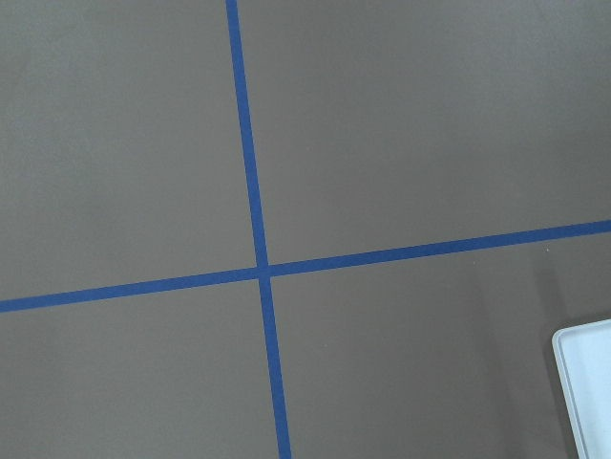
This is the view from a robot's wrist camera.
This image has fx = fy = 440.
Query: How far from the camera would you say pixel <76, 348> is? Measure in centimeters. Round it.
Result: 38
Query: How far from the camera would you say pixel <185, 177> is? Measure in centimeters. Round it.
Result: 39
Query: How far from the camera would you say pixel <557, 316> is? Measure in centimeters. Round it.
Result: 37
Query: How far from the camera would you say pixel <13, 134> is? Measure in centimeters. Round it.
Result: 40
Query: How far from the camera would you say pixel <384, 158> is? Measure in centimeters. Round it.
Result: 39
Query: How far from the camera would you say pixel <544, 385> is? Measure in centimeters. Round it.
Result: 37
